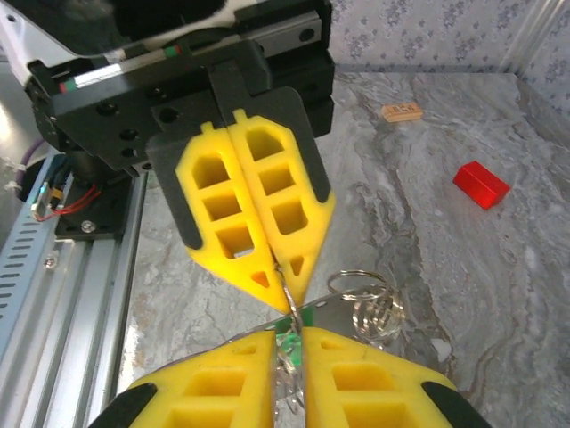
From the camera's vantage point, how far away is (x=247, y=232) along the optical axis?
0.113 meters

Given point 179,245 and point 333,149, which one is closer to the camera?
point 179,245

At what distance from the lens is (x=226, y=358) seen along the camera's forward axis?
0.245 ft

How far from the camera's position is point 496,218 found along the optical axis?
0.446 metres

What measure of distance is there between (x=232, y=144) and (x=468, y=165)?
442mm

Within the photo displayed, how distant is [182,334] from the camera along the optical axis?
0.318 m

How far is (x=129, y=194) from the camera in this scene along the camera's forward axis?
41.6 cm

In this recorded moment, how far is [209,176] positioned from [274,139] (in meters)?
0.025

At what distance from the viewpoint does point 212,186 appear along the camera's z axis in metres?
0.108

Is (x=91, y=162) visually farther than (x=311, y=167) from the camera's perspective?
Yes

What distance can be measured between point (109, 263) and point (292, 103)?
1.066 feet

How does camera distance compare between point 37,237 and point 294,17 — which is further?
point 37,237

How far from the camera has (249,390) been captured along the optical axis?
0.062m

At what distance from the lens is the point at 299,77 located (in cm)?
13.9

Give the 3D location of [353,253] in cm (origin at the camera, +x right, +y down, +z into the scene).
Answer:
(7.5, 4.4, 39.2)

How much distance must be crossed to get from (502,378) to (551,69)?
0.654 meters

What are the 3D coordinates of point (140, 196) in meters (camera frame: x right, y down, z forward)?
(-0.178, -0.022, 0.424)
